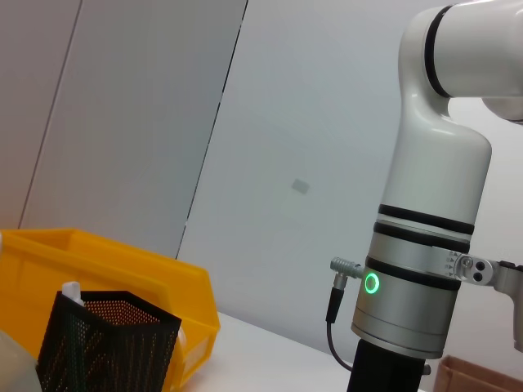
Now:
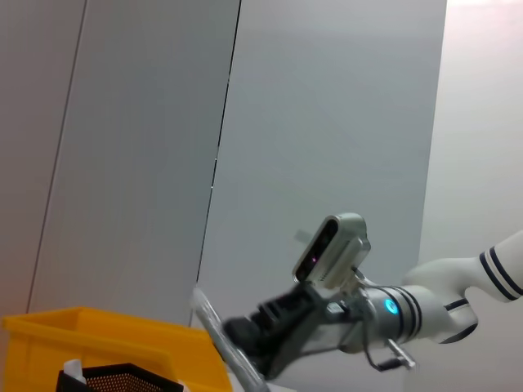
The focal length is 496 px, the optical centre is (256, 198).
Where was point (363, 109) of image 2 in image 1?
[380, 61]
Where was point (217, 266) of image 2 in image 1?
[210, 205]
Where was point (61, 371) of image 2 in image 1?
[59, 292]
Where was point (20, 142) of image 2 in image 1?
[25, 48]
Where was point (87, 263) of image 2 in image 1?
[82, 185]
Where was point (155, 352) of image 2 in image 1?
[153, 283]
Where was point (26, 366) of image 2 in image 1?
[17, 282]
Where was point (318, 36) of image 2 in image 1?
out of view
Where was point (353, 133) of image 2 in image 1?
[366, 86]
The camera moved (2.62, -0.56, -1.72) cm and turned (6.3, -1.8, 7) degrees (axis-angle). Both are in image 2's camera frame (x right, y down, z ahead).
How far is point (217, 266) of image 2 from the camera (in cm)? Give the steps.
Match in image 1: (210, 205)
Lens distortion: small
Without the rotation = (210, 205) rotated by (-6.3, 1.8, -7) degrees = (230, 264)
Shift in x = 230 - 217 = 13 px
Pixels from centre = 230 - 256 = -26 px
Depth = (focal length · move right - pixels from centre · move ahead) / shift = (496 · 2.62 - (-26) · (-1.72)) / 13 = (1299.52 - 44.72) / 13 = 1254.8 / 13 = 96.5 cm
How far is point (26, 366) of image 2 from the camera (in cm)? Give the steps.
Match in image 1: (17, 282)
Lens distortion: small
Without the rotation = (17, 282) rotated by (-6.3, 1.8, -7) degrees = (45, 366)
Shift in x = 45 - 26 = 19 px
Pixels from centre = 45 - 256 = -211 px
Depth = (focal length · move right - pixels from centre · move ahead) / shift = (496 · 2.62 - (-211) · (-1.72)) / 19 = (1299.52 - 362.92) / 19 = 936.6 / 19 = 49.3 cm
